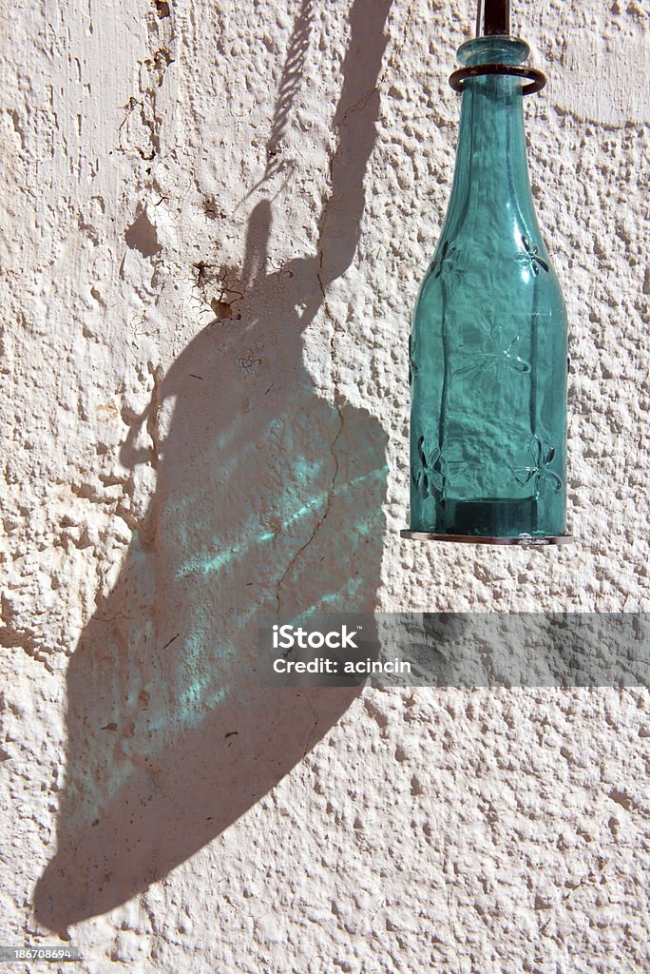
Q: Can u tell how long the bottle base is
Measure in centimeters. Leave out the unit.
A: 9.3
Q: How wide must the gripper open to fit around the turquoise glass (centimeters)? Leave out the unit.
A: 8.7
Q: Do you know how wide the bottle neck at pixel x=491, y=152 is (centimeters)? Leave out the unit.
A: 3.9
